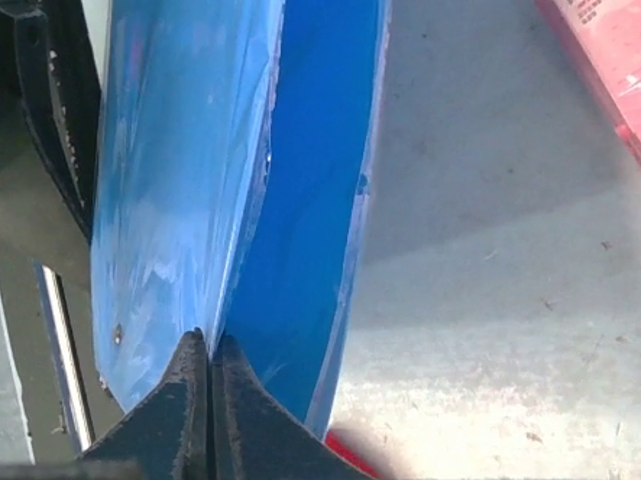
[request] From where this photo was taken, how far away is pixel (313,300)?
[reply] 14.9 centimetres
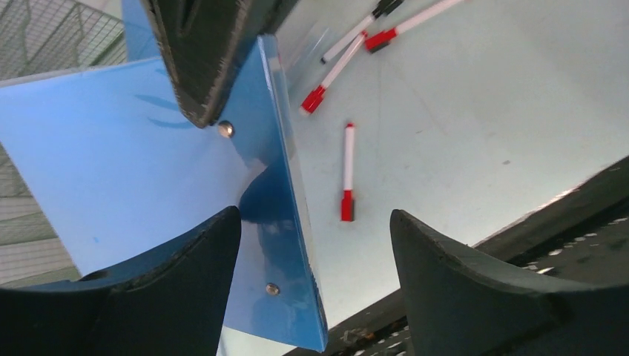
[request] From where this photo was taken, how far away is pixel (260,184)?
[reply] 14.0 centimetres
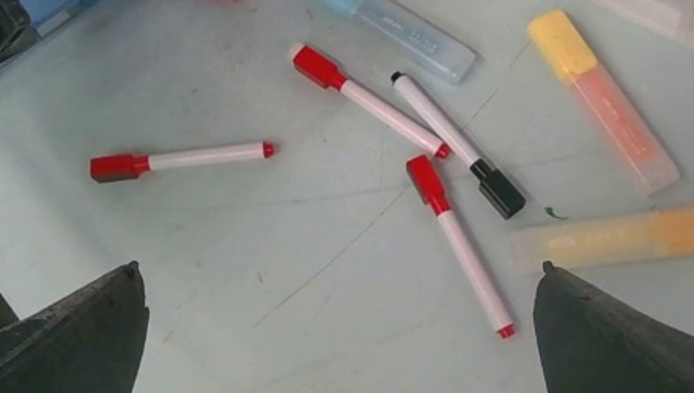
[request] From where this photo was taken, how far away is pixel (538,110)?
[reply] 38.1 centimetres
